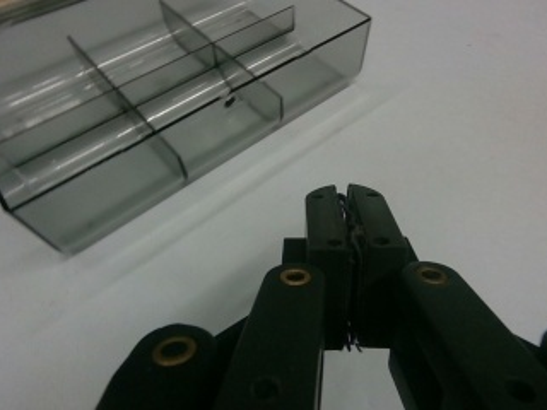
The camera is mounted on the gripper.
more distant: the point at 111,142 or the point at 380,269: point at 111,142
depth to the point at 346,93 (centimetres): 22
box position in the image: 156,103
